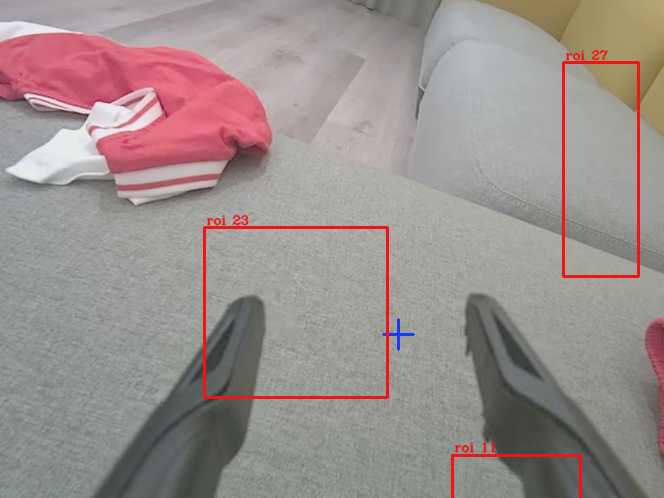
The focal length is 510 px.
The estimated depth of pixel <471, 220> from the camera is 41.3 centimetres.
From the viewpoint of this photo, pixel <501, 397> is 8.0 centimetres away.
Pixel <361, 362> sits 24.1 centimetres from the camera.
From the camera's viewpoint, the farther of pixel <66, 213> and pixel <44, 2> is pixel <44, 2>.
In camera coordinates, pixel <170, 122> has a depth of 31.9 centimetres.
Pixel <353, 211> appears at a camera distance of 35.9 centimetres.
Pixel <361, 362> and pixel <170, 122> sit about 19.0 centimetres from each other.
